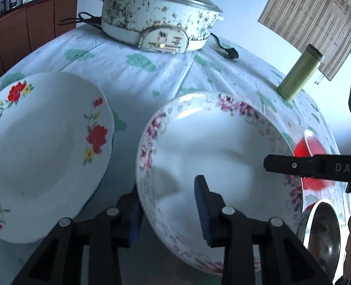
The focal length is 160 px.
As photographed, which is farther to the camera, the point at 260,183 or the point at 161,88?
the point at 161,88

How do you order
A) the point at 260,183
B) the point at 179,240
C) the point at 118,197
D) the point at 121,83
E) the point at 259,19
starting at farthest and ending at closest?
the point at 259,19 → the point at 121,83 → the point at 260,183 → the point at 118,197 → the point at 179,240

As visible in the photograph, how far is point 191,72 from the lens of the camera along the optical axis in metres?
0.28

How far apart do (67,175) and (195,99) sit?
0.473 ft

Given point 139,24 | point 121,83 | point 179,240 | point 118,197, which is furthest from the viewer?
point 139,24

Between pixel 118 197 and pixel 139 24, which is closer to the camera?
pixel 118 197

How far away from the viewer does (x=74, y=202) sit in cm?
9.2

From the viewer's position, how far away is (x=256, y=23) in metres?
1.16

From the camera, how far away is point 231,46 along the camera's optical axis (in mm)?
488

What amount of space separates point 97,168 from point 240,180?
141 mm

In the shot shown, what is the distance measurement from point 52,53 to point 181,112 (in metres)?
0.28

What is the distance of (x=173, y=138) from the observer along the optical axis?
0.498ft

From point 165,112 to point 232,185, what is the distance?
0.326 ft

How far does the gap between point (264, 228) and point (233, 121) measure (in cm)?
14.0

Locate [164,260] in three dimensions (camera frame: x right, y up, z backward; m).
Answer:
(-0.009, -0.100, -0.111)

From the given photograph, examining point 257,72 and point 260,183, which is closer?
point 260,183

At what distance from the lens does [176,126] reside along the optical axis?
0.16 m

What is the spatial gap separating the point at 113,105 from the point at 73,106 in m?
0.05

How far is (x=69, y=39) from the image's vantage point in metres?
0.25

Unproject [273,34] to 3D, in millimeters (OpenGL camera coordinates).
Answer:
(1007, 1089, -1173)

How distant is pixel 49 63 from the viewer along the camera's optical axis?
193 millimetres

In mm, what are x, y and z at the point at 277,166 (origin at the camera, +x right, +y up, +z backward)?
(104, -25, -142)

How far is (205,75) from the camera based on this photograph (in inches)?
11.31
